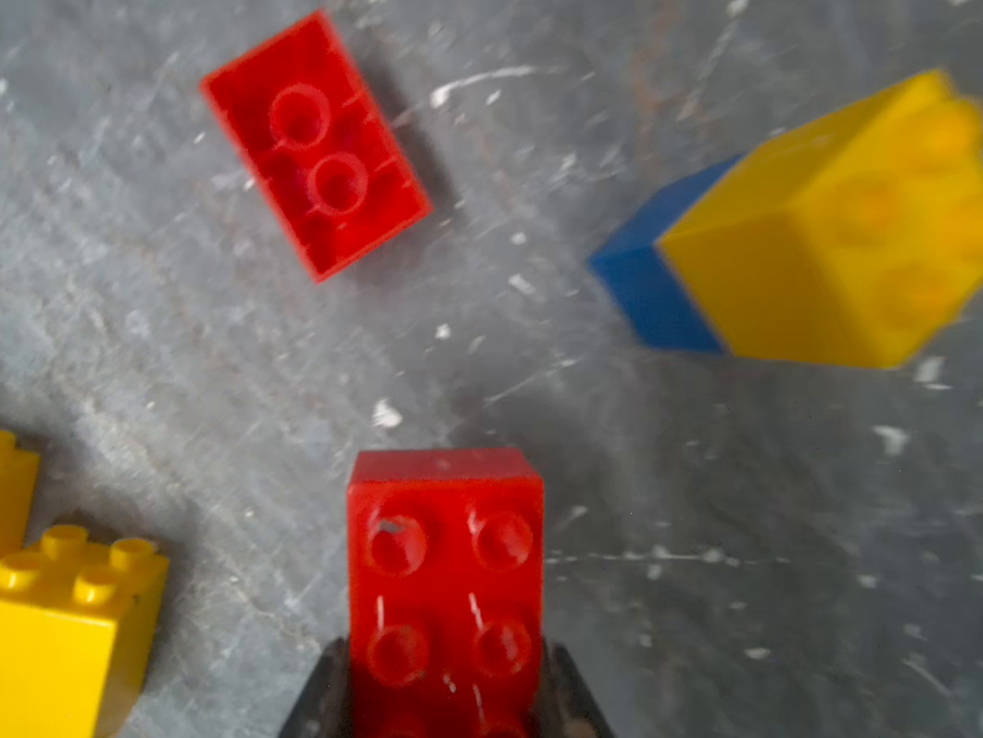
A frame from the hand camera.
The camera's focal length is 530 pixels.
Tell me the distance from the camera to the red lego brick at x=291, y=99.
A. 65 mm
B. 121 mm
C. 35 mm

B. 121 mm

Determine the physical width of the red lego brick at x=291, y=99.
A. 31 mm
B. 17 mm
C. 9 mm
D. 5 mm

A. 31 mm

